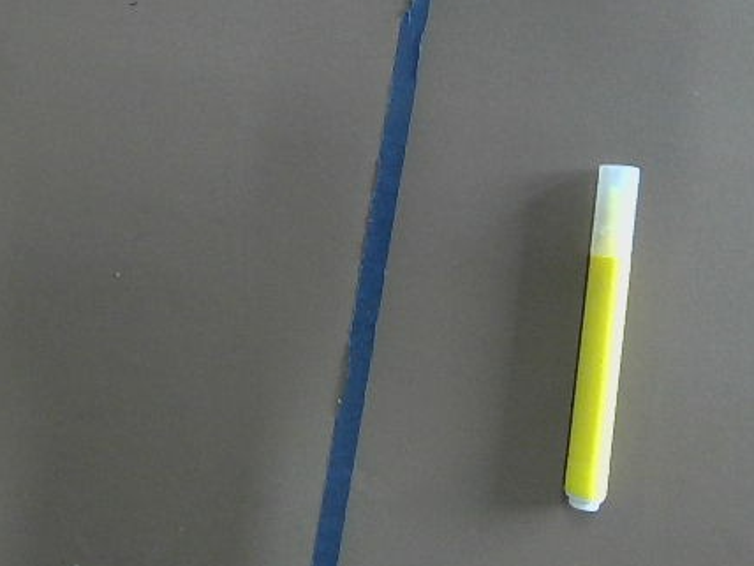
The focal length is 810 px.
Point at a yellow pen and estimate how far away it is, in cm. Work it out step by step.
Pixel: (619, 180)
Endpoints: (583, 510), (618, 166)
Apparent size = √((618 − 583)² + (510 − 166)²) = 346 px
Real size ≈ 13.4 cm
Depth = focal length × real size / apparent size = 810 × 13.4 / 346 = 31.4 cm
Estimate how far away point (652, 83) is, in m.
0.327
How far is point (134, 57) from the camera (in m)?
0.320
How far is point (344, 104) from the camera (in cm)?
32.3
